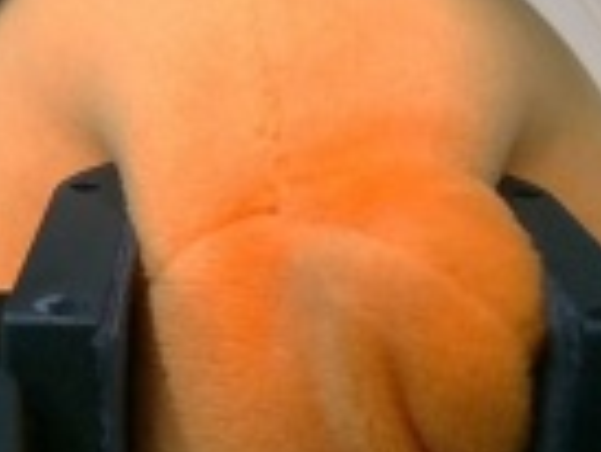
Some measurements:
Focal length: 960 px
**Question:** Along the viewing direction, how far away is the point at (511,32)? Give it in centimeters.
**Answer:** 9.5 cm.

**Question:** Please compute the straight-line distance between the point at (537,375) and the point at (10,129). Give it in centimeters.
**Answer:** 5.4 cm.

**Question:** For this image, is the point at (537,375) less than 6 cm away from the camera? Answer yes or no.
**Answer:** No.

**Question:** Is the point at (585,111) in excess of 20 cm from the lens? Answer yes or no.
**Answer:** No.

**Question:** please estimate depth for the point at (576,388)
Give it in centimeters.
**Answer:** 7.5 cm.

